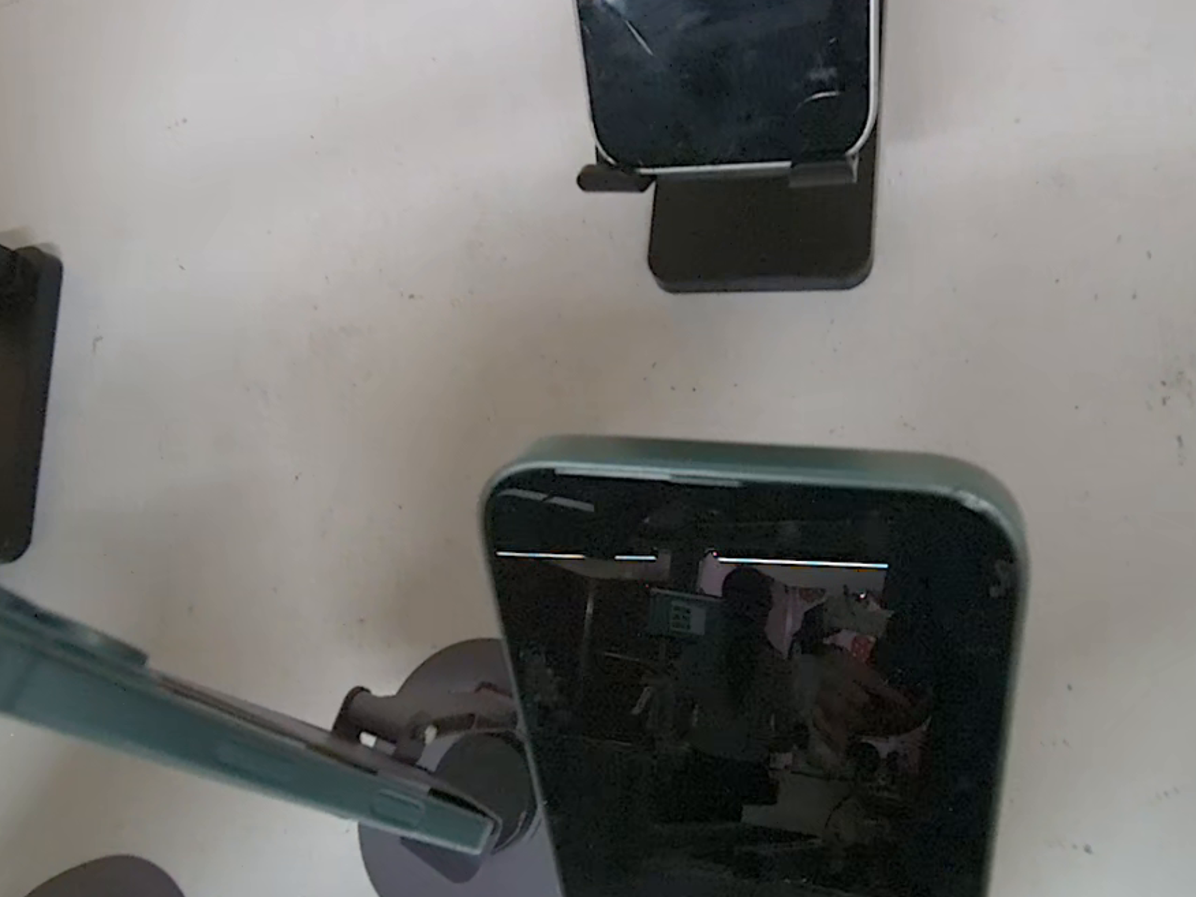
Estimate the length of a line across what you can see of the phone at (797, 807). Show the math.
True span ≈ 7.5 cm
Edges: (539, 793), (997, 818)
Span in the image = sqrt((997 - 539)^2 + (818 - 793)^2) = 459 px
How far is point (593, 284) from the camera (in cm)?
31.0
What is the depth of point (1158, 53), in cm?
28.4
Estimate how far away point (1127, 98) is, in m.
0.28
